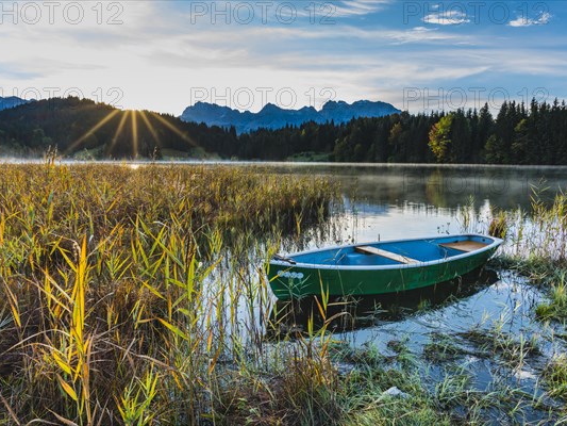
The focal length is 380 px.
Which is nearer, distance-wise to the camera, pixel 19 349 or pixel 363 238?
pixel 19 349

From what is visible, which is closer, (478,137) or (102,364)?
(102,364)

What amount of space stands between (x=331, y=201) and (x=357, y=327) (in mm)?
12266

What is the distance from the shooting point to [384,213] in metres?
18.2

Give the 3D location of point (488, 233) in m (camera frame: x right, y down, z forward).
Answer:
(6.59, 0.67, 12.11)

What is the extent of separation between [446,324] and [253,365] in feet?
11.3

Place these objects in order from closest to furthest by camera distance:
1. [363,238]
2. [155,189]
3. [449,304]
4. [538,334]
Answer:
[538,334]
[449,304]
[155,189]
[363,238]

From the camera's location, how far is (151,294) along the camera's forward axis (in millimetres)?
4074

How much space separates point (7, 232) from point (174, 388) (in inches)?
146

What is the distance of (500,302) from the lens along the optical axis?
6755 millimetres

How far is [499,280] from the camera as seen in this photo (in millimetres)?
8069

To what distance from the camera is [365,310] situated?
6477 mm

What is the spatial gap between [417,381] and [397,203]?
18301mm

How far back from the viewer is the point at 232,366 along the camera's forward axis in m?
4.14

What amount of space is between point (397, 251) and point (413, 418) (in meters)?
5.62

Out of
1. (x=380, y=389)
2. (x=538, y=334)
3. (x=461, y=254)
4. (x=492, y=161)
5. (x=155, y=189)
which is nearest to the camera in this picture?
(x=380, y=389)

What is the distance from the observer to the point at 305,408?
3.09m

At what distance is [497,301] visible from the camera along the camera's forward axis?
22.5ft

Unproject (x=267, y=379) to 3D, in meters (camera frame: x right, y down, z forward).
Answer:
(-0.15, 1.60, 3.68)

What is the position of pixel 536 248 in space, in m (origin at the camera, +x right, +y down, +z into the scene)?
(6.27, 0.88, 9.29)

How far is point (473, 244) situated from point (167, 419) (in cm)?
867

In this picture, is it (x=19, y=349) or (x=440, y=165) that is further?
(x=440, y=165)

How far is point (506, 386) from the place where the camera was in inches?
158
